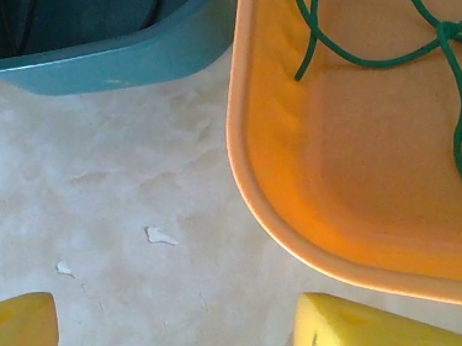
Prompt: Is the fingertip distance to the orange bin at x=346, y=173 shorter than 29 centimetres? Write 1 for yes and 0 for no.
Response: 1

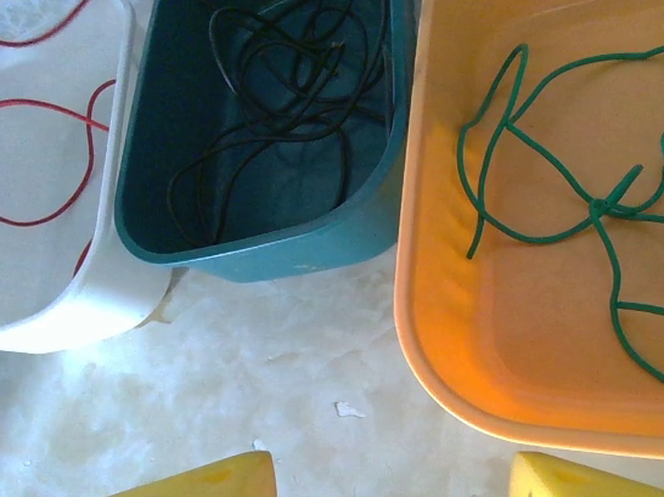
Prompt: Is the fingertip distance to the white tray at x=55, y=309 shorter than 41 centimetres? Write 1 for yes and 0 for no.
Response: 1

